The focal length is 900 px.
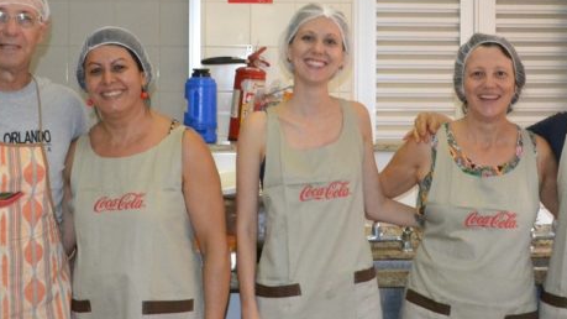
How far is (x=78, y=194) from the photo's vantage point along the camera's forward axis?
2.08m

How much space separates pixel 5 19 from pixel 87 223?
0.50 m

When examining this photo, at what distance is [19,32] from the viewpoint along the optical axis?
81.8 inches

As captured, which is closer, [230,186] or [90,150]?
[90,150]

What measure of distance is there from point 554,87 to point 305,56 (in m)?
2.98

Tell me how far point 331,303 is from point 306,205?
238 mm

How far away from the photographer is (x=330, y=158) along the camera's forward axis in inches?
86.1

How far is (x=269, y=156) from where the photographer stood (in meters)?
2.18

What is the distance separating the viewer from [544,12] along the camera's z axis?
187 inches

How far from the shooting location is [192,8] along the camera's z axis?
4.56 metres

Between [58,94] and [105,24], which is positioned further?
[105,24]

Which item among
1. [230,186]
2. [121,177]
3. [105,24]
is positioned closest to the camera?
[121,177]

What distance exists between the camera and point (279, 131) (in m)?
2.20

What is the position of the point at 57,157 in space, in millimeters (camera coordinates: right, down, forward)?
(-525, -5, 2116)

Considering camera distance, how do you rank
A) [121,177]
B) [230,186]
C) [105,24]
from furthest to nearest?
[105,24], [230,186], [121,177]

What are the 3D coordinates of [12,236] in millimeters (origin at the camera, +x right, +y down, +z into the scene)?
(-594, 169, 2011)

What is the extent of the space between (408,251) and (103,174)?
3.26 feet

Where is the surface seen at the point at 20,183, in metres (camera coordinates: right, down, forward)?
(-0.59, 0.05, 2.04)

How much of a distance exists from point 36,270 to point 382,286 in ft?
3.04

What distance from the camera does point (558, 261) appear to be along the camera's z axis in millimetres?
2219

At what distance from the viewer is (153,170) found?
6.81ft

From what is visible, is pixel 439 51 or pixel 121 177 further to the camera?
pixel 439 51

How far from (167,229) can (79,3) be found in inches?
112
